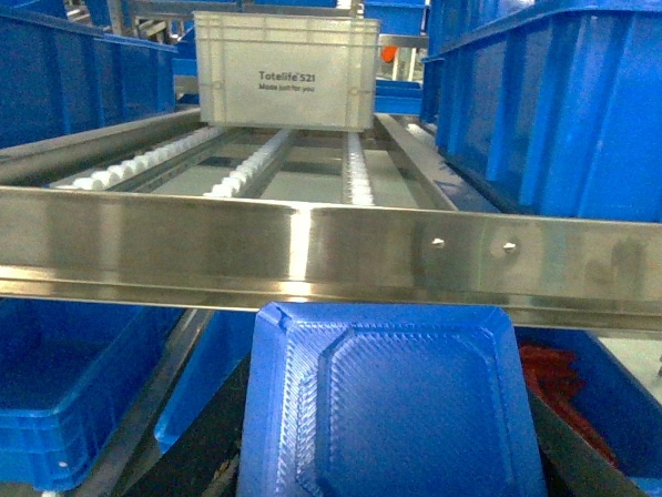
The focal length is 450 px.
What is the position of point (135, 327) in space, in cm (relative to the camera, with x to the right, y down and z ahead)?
(-39.3, 16.1, 90.3)

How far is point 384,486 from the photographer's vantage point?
0.200ft

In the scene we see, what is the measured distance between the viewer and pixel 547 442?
0.07 meters

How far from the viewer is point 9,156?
19.70 inches

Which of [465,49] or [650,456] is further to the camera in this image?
[650,456]

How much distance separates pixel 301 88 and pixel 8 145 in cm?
55.1

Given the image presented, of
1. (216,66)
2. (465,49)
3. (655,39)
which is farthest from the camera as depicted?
(216,66)

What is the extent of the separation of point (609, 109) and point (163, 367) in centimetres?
95.8

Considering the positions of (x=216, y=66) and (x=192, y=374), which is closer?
(x=192, y=374)

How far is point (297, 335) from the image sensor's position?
6.9 cm

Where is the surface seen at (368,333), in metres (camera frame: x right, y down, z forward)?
(0.006, 0.013, 0.069)

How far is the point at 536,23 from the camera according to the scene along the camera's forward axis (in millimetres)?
358

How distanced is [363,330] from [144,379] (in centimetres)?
100.2

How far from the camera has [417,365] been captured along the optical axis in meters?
0.07

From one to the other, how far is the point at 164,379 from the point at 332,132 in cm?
64.9

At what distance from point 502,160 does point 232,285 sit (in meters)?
0.28

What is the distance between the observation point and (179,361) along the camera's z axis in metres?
1.01

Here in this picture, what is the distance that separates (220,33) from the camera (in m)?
0.92

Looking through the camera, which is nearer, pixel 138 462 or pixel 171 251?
pixel 171 251

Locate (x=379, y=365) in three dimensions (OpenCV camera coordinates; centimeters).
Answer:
(0.7, 1.8, 6.8)

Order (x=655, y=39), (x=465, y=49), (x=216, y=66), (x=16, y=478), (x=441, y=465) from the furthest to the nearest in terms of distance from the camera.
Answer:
(x=216, y=66) → (x=16, y=478) → (x=465, y=49) → (x=655, y=39) → (x=441, y=465)

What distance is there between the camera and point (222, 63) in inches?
36.92

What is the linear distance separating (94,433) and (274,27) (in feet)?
2.70
